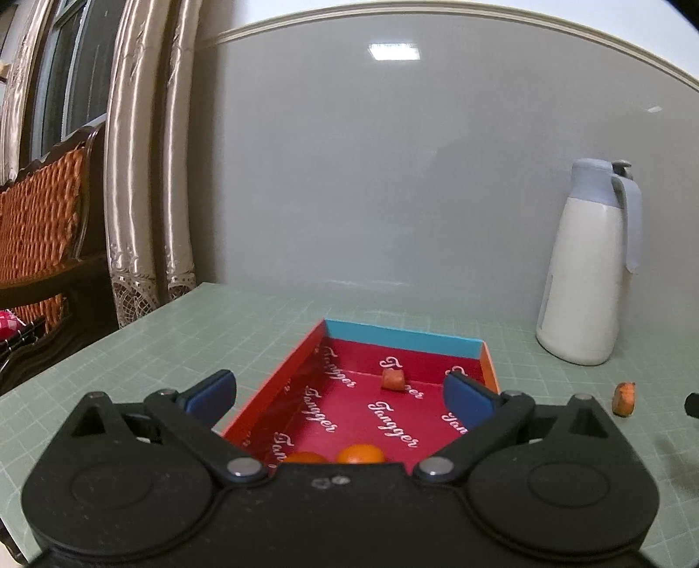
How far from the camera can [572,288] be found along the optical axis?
33.3 centimetres

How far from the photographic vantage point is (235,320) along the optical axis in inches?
18.02

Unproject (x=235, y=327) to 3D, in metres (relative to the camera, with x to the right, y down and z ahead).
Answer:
(-0.148, 0.043, 0.437)

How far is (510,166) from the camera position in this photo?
437 mm

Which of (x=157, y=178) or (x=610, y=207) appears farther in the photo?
(x=157, y=178)

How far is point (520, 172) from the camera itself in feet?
1.423

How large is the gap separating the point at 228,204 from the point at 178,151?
0.153 metres

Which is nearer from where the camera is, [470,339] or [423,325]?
[470,339]

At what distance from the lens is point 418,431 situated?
0.255 meters

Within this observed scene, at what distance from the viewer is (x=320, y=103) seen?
1.635 feet

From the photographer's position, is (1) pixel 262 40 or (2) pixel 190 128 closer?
(1) pixel 262 40

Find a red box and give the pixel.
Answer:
(279,393)

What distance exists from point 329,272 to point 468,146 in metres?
0.325

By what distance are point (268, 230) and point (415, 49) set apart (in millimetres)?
430

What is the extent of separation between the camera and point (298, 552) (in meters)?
0.038

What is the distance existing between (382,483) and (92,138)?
85.2cm

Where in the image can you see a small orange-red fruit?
(392, 378)

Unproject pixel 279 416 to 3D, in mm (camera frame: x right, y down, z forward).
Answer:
(-50, 96, 246)

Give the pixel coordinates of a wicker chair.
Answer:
(39, 227)

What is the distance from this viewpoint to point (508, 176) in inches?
17.44
